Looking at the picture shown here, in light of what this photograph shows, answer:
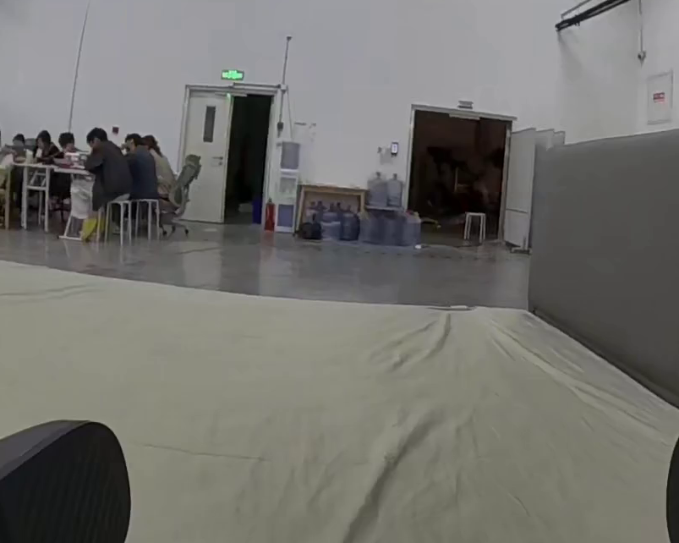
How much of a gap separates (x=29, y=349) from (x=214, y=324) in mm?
441

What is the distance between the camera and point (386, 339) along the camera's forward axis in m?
1.123

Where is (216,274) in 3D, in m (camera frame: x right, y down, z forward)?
(-1.064, 0.043, 4.087)

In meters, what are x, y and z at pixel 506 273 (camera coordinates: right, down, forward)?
(1.850, 0.055, 5.130)

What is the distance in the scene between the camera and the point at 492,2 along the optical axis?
6.665 m

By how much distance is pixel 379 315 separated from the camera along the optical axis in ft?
4.369

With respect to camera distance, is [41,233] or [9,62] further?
[9,62]

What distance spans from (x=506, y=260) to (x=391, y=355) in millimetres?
5256

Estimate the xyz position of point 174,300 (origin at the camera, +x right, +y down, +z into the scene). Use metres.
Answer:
(-0.458, 0.090, 1.300)

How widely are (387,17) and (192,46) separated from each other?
3086 mm

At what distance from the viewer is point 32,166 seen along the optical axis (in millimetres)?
4683

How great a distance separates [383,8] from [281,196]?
3339 mm

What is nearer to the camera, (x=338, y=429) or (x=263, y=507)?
(x=263, y=507)

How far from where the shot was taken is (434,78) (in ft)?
22.658

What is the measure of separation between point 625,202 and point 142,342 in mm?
1058

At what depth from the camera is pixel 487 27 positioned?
675.8cm

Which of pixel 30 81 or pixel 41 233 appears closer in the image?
pixel 41 233

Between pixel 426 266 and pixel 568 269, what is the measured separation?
4175mm

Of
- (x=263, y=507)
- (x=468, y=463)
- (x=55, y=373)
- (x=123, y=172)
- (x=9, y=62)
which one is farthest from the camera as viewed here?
(x=9, y=62)

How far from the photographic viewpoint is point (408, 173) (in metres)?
7.174

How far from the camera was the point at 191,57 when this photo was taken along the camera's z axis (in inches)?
262.40

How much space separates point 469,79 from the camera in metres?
6.932

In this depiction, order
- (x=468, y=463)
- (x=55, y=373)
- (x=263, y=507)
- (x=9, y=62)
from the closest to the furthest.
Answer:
1. (x=263, y=507)
2. (x=468, y=463)
3. (x=55, y=373)
4. (x=9, y=62)
